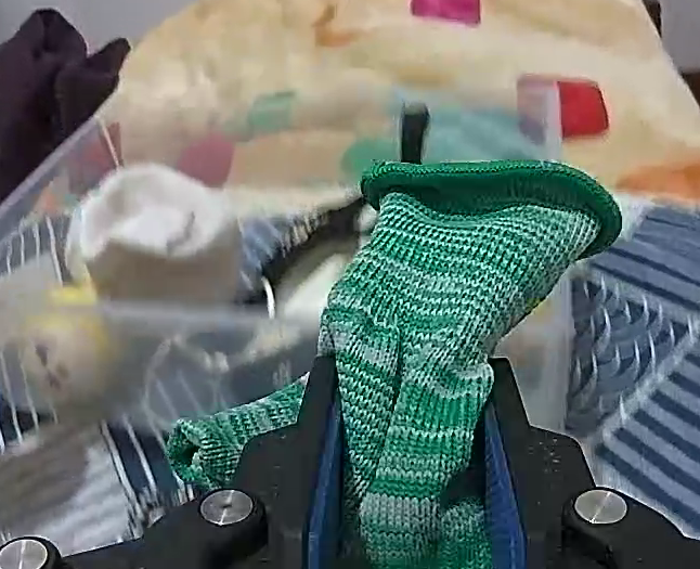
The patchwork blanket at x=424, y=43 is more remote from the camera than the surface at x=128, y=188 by 38.8 centimeters.
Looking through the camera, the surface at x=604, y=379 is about 24.6 centimeters away.
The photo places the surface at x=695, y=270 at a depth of 26.3 centimeters.
